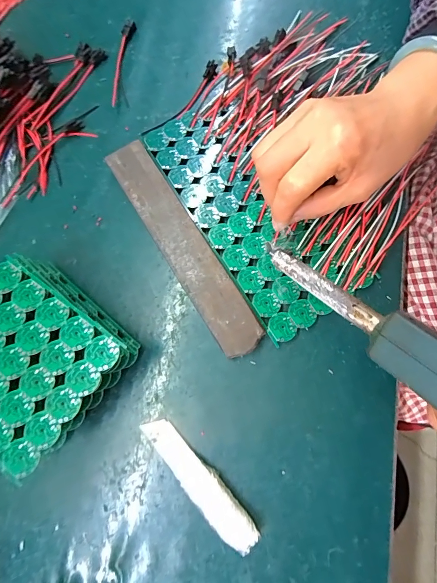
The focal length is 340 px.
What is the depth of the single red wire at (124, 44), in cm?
33.2
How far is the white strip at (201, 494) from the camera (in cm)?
23.5
